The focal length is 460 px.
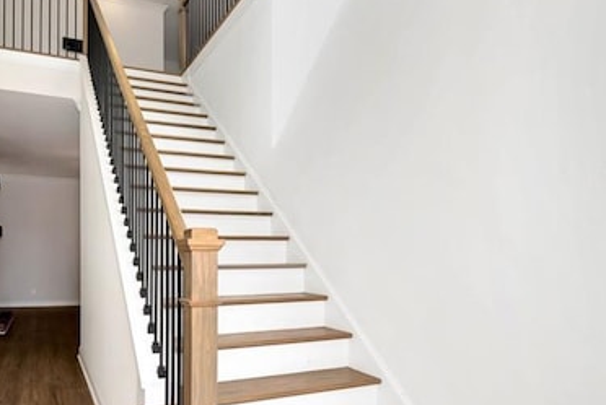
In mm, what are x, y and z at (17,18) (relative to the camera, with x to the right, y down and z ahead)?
(-3974, -2564, 5982)

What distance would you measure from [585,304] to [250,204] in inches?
89.2

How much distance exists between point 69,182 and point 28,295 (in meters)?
2.30

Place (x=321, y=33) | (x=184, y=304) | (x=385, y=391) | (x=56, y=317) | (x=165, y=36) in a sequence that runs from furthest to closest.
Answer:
(x=165, y=36)
(x=56, y=317)
(x=321, y=33)
(x=385, y=391)
(x=184, y=304)

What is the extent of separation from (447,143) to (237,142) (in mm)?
2193

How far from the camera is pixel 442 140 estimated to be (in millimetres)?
2074

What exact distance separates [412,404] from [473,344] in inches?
17.1

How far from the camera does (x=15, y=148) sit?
19.5 feet

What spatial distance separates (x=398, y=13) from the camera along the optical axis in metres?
2.39

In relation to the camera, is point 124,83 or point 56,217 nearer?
point 124,83

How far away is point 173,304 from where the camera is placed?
166cm

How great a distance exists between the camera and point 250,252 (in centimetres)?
295

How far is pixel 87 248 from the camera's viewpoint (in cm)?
342

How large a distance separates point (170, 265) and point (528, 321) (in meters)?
1.27

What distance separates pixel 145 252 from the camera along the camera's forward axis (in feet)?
6.85

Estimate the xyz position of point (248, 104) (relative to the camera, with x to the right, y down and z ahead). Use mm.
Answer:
(-472, -783, 3780)

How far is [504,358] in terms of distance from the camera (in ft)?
5.76

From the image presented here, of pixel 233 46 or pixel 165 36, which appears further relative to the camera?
pixel 165 36

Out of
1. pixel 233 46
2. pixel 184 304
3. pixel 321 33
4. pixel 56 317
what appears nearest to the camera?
pixel 184 304

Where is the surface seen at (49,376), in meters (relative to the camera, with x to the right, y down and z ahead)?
(-2.13, 1.47, 3.40)

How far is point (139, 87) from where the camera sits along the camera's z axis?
15.1 ft

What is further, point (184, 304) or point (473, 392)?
point (473, 392)

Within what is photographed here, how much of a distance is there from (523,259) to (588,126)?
46 cm
